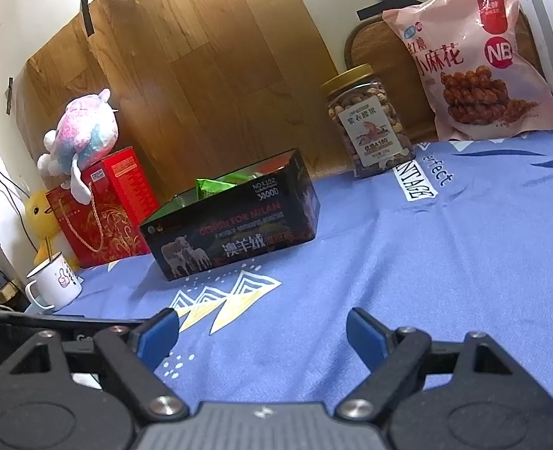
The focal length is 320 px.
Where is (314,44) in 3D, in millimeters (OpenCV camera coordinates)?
(67, -303, 483)

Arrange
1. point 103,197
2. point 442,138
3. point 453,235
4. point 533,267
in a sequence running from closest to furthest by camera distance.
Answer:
point 533,267, point 453,235, point 442,138, point 103,197

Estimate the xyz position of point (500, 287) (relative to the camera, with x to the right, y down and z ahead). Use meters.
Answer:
(0.147, 0.039, 0.171)

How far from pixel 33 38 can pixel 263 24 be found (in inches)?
23.10

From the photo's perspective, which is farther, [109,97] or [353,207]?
[109,97]

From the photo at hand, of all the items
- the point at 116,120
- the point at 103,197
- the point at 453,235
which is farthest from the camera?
the point at 116,120

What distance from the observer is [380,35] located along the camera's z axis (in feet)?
1.477

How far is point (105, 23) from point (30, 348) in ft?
2.262

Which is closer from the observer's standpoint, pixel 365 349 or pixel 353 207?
pixel 365 349

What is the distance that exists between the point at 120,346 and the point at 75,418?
0.032 meters

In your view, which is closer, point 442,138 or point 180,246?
point 180,246

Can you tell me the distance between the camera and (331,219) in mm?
379

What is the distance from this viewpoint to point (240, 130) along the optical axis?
1.890 ft

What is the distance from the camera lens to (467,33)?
1.042 feet

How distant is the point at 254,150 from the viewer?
59.1 cm

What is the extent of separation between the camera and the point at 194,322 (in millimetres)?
296

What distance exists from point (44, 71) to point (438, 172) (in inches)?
32.50

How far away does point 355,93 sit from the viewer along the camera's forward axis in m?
0.425

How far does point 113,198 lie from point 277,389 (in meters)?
0.485

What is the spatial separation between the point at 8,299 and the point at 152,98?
65.8 cm

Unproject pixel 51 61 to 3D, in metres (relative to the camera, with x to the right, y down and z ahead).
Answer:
(-0.514, -0.387, 0.545)

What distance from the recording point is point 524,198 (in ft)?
0.756

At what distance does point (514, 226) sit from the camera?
21.0cm
